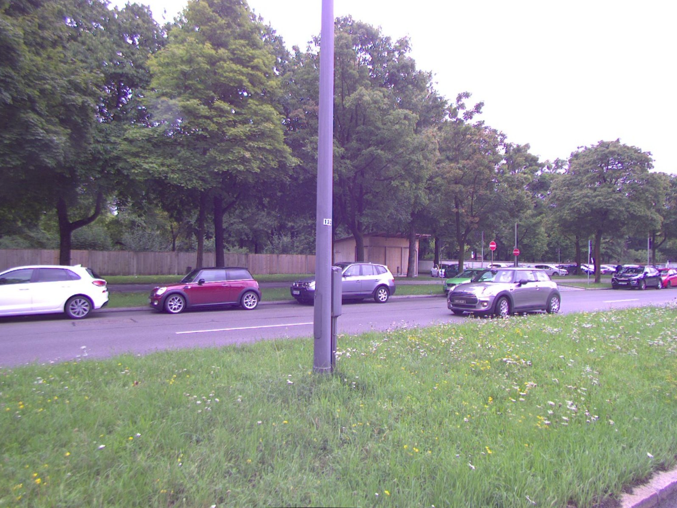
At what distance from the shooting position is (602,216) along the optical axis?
1414 inches

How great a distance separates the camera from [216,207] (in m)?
24.2

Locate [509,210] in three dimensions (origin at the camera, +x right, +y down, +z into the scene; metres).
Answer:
(9.79, -2.39, 24.55)

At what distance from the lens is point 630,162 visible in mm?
34432

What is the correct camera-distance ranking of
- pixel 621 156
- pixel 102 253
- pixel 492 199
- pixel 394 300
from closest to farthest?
1. pixel 394 300
2. pixel 492 199
3. pixel 102 253
4. pixel 621 156

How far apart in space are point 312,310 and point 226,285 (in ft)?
33.2

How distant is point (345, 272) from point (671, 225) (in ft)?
115

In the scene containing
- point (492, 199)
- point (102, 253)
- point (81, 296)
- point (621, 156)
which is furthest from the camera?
point (621, 156)

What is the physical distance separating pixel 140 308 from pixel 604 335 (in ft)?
41.4

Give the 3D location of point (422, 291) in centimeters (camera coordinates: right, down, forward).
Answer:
(418, 182, 2131)

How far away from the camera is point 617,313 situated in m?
10.2

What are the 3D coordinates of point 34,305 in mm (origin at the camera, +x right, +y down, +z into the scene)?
(-8068, 1314, 10602)

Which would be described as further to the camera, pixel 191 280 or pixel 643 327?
pixel 191 280

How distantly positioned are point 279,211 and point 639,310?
894 inches

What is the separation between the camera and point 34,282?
34.9 feet

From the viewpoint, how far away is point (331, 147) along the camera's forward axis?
4.00m

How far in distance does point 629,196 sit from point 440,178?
60.4 ft

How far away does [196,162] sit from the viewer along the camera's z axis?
1430cm

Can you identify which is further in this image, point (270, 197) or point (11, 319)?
point (270, 197)

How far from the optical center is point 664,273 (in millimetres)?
33780

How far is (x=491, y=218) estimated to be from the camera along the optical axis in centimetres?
2652

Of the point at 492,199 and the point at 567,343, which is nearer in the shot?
the point at 567,343

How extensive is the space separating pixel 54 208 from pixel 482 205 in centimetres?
2303
